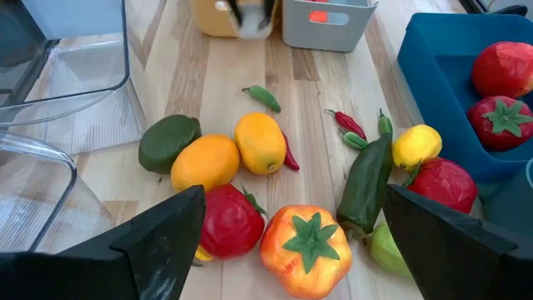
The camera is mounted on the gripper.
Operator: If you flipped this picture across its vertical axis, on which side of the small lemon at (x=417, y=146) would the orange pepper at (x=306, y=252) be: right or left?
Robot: Right
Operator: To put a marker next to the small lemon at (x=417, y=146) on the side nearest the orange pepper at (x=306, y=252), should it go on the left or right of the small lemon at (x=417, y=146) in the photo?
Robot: Left
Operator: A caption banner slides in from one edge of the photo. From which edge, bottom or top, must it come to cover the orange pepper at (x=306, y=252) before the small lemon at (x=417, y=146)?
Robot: Bottom
